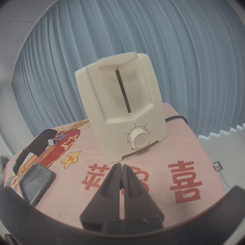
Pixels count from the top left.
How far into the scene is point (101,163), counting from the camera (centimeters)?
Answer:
Point (101,163) sits about 15.5 cm away.
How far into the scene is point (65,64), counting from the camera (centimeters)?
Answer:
Point (65,64) sits about 76.7 cm away.
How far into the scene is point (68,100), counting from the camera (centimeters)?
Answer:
Point (68,100) sits about 100.4 cm away.
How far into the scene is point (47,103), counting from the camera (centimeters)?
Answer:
Point (47,103) sits about 118.7 cm away.
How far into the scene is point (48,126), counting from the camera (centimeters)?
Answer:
Point (48,126) sits about 150.8 cm away.
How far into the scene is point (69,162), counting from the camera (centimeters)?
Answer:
Point (69,162) sits about 17.7 cm away.
